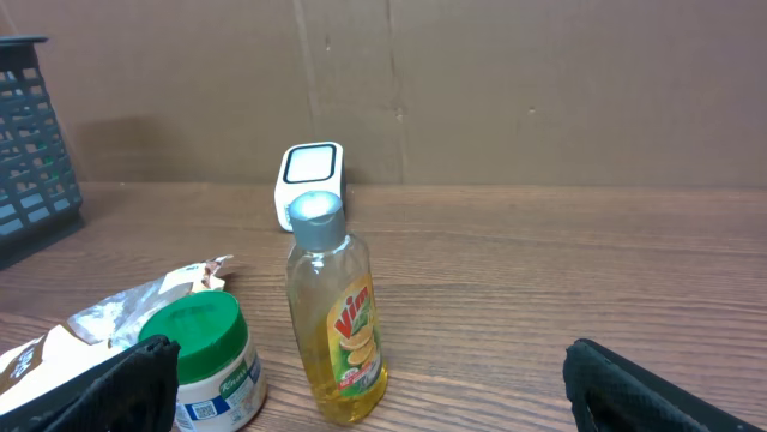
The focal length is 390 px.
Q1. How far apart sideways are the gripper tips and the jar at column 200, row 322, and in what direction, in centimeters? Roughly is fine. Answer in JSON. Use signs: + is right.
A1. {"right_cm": -12}

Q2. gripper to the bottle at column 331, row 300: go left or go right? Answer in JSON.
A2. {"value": "left"}

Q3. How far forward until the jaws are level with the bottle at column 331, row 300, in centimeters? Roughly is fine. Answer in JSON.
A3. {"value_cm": 11}

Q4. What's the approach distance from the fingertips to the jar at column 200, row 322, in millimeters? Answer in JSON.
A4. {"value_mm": 134}

